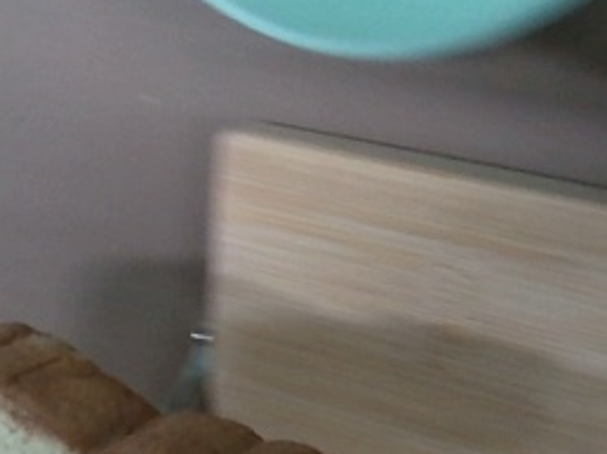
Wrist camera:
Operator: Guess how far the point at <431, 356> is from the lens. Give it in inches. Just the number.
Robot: 9.4
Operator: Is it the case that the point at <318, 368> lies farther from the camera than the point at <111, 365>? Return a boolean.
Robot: false
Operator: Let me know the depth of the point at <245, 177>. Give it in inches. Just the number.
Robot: 9.8
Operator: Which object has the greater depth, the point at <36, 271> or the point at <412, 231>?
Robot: point at <36, 271>
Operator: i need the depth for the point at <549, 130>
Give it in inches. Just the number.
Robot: 8.7
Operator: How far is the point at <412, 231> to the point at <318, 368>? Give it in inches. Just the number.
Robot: 2.0
